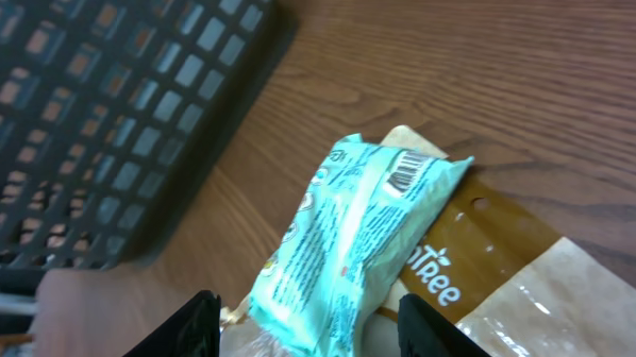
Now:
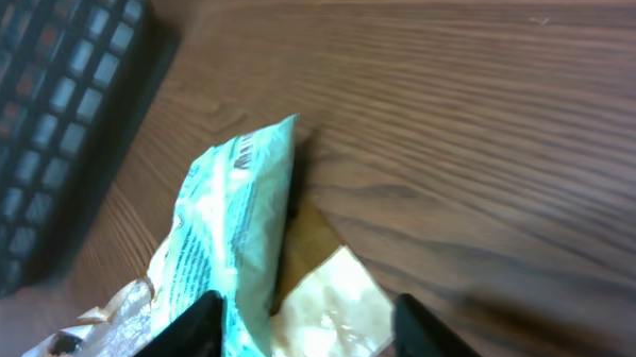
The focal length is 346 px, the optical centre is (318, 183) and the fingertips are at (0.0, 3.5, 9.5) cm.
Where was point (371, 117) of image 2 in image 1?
[595, 123]
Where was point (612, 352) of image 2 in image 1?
out of view
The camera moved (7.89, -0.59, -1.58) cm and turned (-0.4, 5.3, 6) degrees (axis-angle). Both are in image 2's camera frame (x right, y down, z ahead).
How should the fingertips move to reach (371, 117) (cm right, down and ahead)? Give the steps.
Match in image 1: (595, 123)
Lens distortion: small
Corrected for the turn = (595, 123) rotated by (0.4, -5.3, -6) degrees = (539, 99)
Shift in x = 539 - 371 = 168 px
Pixels from centre = 539 - 318 = 221 px
Depth = (focal length * move right - pixels from centre * move ahead) / shift = (346 * 7.89 - 221 * (-1.58)) / 168 = (2729.94 - (-349.18)) / 168 = 3079.12 / 168 = 18.3 cm
Right of the camera = (x - centre x) * depth / focal length = (371 - 318) * 18.3 / 346 = 2.8 cm
Down from the camera = (y - centre y) * depth / focal length = (117 - 183) * 18.3 / 346 = -3.5 cm
Offset = (right, down, depth) - fingertips = (2.8, -3.5, 18.3) - (0.0, 3.5, 9.5) = (2.8, -7.0, 8.8) cm
Is that point where the fingertips would close? no
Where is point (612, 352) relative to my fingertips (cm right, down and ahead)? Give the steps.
Match in image 1: out of view, so can't triangulate
Depth ~ 9.8 cm
Right of the camera ~ 8.5 cm
Down from the camera ~ 4.9 cm
Offset = (right, down, depth) - fingertips = (8.5, 4.9, 9.8) - (0.0, 3.5, 9.5) = (8.5, 1.4, 0.3) cm
Is that point where the fingertips would close? no
